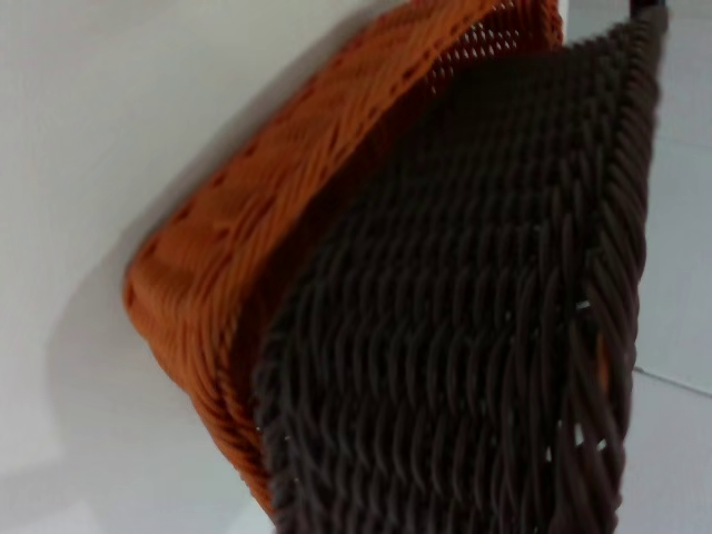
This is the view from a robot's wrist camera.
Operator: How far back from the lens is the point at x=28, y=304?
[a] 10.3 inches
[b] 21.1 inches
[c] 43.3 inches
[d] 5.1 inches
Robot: [a]
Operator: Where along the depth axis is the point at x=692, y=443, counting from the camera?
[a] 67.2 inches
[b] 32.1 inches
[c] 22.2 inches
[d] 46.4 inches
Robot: [b]
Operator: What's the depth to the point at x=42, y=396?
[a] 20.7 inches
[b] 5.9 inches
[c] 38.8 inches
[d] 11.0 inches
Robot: [d]
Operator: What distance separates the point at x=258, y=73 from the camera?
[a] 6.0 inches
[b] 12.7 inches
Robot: [b]
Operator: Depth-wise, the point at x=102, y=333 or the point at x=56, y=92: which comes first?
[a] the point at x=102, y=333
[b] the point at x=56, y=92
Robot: [b]
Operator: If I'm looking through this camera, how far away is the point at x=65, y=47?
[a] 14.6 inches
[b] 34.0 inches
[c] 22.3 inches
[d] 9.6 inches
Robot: [d]
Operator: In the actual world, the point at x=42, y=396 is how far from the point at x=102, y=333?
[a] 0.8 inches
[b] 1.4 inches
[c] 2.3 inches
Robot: [b]
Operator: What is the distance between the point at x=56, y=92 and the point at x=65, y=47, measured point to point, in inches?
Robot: 0.6 inches
